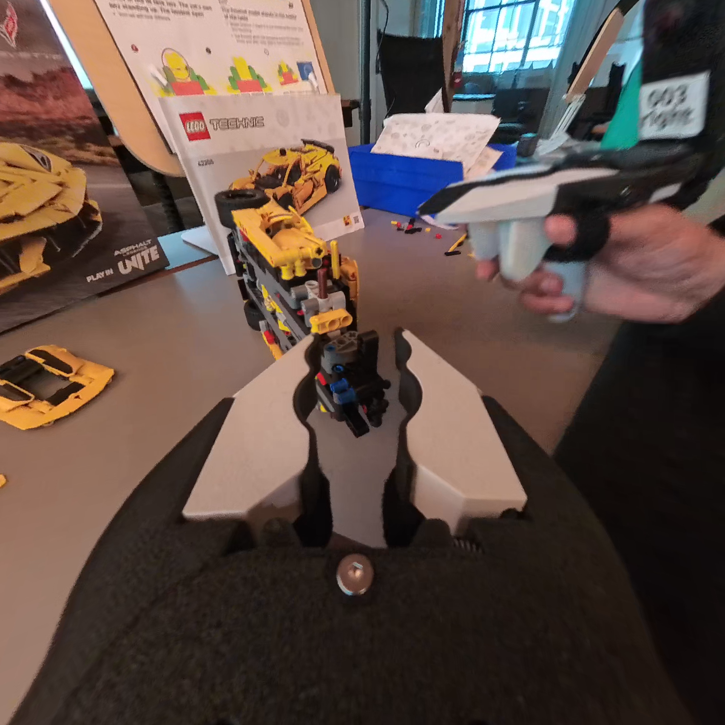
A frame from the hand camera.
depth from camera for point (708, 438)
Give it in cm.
18.9 cm

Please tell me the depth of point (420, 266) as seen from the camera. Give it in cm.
43.4 cm

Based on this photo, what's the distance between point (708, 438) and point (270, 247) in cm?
29.2 cm

